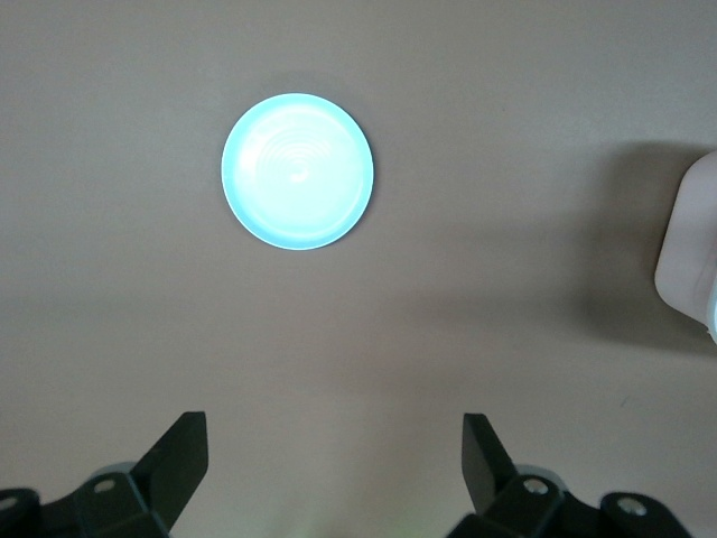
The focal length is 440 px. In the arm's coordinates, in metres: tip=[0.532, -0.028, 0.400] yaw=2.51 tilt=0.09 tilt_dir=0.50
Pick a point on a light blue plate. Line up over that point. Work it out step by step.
Light blue plate: at (297, 163)
Going straight down, the gripper lands at: (366, 268)
Gap right in the picture ≈ -0.082 m
Gap up in the picture ≈ 0.134 m
Picture right, in the arm's axes = (cos(yaw), sin(yaw)) = (cos(2.51), sin(2.51)) = (-0.807, 0.590)
Picture up, in the arm's axes = (-sin(yaw), cos(yaw)) = (-0.590, -0.807)
Move = gap right * picture right + gap up * picture up = -0.082 * (-0.807, 0.590) + 0.134 * (-0.590, -0.807) = (-0.013, -0.157) m
Goal = tip + move = (0.532, -0.028) + (-0.013, -0.157) = (0.519, -0.185) m
Length of the move = sqrt((-0.013)^2 + (-0.157)^2) = 0.158 m
Lined up already (within 0.02 m)? 0.158 >= 0.02, so no
